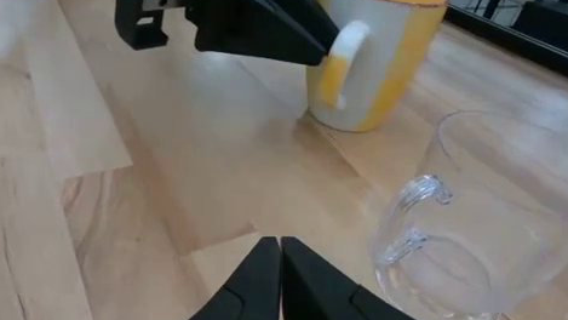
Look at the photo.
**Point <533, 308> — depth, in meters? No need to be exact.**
0.21 m

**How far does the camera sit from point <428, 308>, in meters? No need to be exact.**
0.20 m

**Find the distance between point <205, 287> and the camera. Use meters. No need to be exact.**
0.18 m

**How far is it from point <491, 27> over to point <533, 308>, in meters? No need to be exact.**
0.47 m

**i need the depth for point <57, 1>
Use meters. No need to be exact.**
0.43 m

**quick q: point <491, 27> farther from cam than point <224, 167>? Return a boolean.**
true

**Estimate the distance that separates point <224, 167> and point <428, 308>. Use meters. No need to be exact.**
0.14 m

